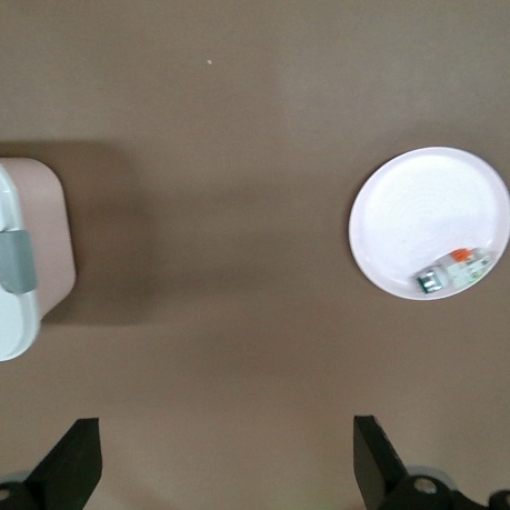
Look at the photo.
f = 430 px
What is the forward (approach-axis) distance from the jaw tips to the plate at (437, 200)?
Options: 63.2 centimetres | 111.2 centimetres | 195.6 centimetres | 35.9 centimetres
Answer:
35.9 centimetres
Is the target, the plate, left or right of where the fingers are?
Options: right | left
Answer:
right
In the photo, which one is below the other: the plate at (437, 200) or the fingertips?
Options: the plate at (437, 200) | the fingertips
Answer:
the fingertips
